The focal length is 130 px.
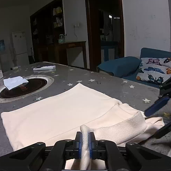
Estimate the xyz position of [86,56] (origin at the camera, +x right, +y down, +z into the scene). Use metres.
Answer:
(0.033, -0.659, 2.835)

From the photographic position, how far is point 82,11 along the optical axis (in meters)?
2.50

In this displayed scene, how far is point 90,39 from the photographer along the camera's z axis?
261.4cm

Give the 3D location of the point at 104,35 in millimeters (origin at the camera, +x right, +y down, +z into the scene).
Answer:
(574, -1547, 3739)

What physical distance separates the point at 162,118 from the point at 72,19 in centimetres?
308.6

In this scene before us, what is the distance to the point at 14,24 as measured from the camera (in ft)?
13.11

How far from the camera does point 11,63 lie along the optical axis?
427.2 cm

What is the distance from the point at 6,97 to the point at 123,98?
0.45 metres

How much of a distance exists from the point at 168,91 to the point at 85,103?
0.699 feet

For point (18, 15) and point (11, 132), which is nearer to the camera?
point (11, 132)

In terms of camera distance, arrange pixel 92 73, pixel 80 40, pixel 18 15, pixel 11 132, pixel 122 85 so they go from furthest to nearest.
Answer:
pixel 18 15 > pixel 80 40 > pixel 92 73 > pixel 122 85 > pixel 11 132

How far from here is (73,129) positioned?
0.799 feet

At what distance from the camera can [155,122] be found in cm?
22.3

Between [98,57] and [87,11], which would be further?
[98,57]

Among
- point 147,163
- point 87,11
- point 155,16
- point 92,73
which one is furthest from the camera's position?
point 87,11

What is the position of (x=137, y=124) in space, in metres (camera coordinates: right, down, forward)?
(0.081, 0.058, 0.182)

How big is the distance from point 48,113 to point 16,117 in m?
0.09

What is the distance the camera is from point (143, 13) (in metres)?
1.62

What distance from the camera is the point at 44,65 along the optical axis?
964 mm

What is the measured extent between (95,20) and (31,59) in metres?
3.13

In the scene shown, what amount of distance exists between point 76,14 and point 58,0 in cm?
93.1

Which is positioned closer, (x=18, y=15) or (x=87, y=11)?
(x=87, y=11)

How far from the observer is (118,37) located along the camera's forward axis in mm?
3850
